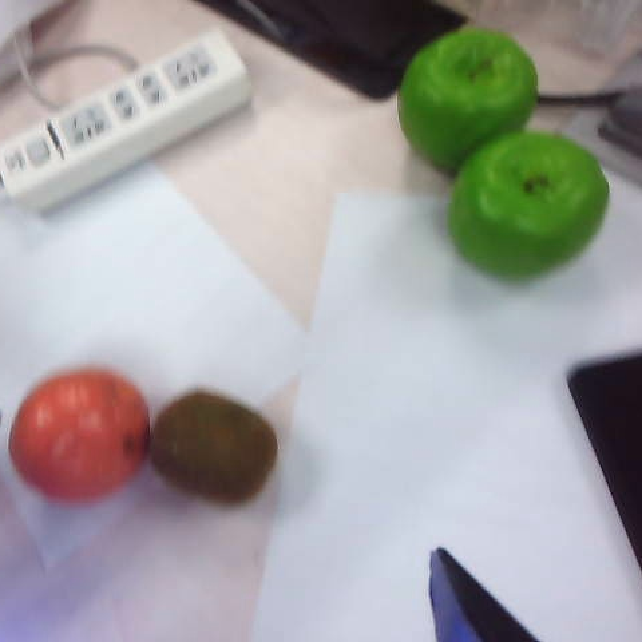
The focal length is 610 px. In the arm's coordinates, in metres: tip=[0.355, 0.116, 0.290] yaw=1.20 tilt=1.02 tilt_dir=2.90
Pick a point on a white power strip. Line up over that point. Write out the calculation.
White power strip: pixel (122, 119)
Where the gripper would land: (335, 603)
Error right in the image ~ -0.137 m
Error up in the image ~ 0.316 m
Image right, in the arm's axes = (cos(yaw), sin(yaw)) = (cos(1.20), sin(1.20)) = (0.362, 0.932)
Image up, in the arm's axes = (-sin(yaw), cos(yaw)) = (-0.932, 0.362)
Move = error right * image right + error up * image up = -0.137 * (0.362, 0.932) + 0.316 * (-0.932, 0.362) = (-0.344, -0.013) m
New position = tip + move = (0.355, 0.116) + (-0.344, -0.013) = (0.011, 0.103) m
Distance to move = sqrt((-0.344)**2 + (-0.013)**2) = 0.344 m
Lined up before moving (within 0.02 m)? 0.344 >= 0.02, so no
